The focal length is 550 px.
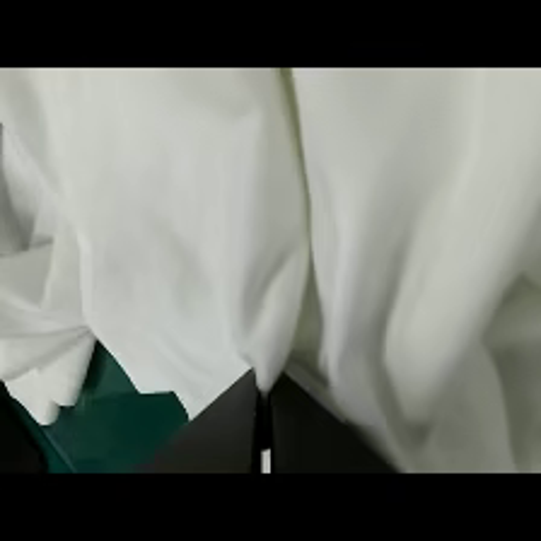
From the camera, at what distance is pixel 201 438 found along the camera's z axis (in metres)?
0.12

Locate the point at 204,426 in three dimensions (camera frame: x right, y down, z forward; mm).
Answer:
(-7, 28, 123)

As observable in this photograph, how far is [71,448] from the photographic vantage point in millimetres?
358

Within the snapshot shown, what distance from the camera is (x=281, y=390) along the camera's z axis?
0.14 meters

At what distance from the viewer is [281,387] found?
0.15 metres

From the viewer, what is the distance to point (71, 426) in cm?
35.1

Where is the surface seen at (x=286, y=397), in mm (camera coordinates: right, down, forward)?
(13, 24, 140)

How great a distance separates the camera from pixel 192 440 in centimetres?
11.6

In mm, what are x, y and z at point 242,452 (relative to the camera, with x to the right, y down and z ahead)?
(2, 31, 112)

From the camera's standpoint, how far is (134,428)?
30.3 cm

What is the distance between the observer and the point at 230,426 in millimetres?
123

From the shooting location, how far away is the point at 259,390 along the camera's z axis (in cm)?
14.8

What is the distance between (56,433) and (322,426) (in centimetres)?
28.9
